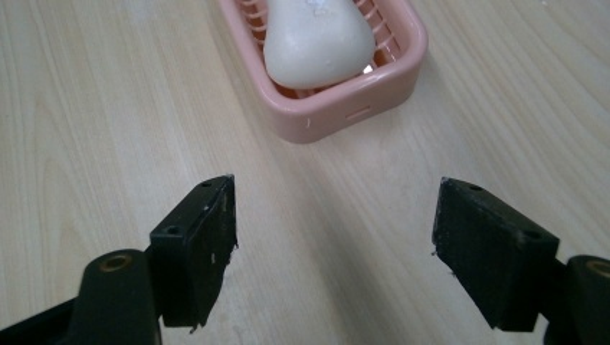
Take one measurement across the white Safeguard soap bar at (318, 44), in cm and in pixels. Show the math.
True span ~ 4.9 cm
Edge pixels: (265, 44), (374, 44)
Span in pixels = 374 - 265 = 109 px
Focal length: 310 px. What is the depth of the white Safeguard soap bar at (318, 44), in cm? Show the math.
Distance from the camera = focal length * true span / span in pixels = 310 * 4.9 / 109 = 13.9 cm
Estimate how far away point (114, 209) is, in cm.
17.0
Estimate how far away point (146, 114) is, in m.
0.184
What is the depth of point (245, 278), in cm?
15.5
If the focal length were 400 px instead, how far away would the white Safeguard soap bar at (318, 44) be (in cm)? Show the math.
Distance from the camera = focal length * true span / span in pixels = 400 * 4.9 / 109 = 18.0 cm
